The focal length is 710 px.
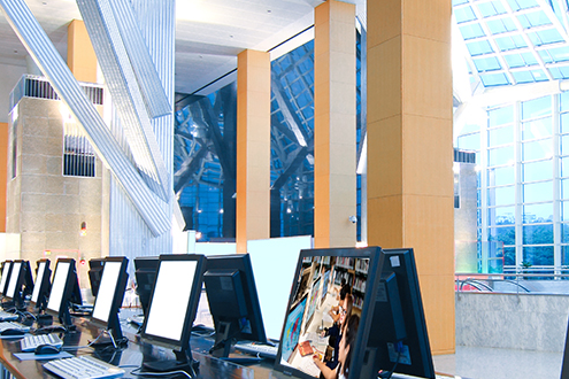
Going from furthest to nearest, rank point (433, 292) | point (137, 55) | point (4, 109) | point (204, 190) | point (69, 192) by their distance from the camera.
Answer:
point (204, 190) > point (4, 109) > point (69, 192) > point (137, 55) > point (433, 292)

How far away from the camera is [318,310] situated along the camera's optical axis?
2.02 m

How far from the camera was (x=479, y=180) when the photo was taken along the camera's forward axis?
2025 centimetres

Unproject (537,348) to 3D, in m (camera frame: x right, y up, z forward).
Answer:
(2.88, -1.81, 7.79)

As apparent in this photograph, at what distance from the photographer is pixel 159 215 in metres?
16.2

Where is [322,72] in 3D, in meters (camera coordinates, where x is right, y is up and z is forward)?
(0.78, 2.33, 14.35)

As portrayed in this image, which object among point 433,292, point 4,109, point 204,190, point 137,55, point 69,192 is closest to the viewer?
point 433,292

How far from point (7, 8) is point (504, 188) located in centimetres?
1321

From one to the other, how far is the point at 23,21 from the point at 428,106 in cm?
882

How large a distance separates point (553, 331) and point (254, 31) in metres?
11.9

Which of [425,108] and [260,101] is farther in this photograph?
[260,101]

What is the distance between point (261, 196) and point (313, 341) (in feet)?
50.1

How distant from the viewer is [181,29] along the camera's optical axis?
1757 centimetres

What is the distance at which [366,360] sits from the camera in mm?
1930

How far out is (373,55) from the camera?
7993 mm

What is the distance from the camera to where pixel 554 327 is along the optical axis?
7669 millimetres

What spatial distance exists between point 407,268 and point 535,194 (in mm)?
18148

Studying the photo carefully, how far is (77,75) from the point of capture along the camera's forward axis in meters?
17.2

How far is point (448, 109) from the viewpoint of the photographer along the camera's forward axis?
7747 mm

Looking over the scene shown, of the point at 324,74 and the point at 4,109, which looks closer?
the point at 324,74

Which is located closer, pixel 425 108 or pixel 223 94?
pixel 425 108

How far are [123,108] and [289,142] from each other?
1526cm

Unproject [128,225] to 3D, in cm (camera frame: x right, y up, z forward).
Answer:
(-348, -83, 1659)
